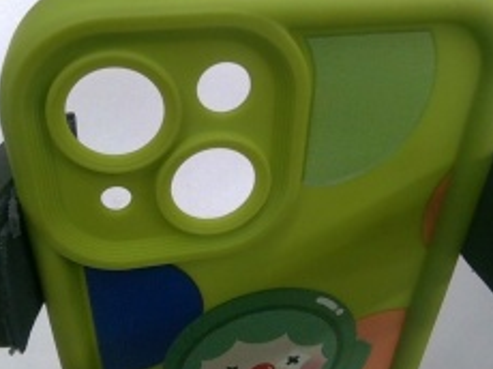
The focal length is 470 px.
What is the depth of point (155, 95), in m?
0.258
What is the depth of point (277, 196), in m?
0.068
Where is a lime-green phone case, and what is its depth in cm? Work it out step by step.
Pixel: (269, 290)
Opposite edges: (16, 178), (483, 178)
Size in pixels = 483 − 16 = 467 px
Real size ≈ 7.1 cm
Distance = focal length × real size / size in pixels = 470 × 7.1 / 467 = 7.1 cm
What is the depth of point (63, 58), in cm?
5.8
